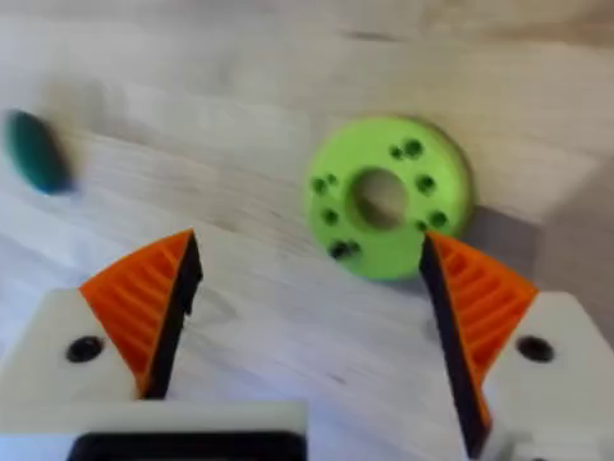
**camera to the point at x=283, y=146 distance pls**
Approximately 297 mm.

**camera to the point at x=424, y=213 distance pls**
Approximately 236 mm.

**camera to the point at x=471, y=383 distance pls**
Approximately 108 mm.

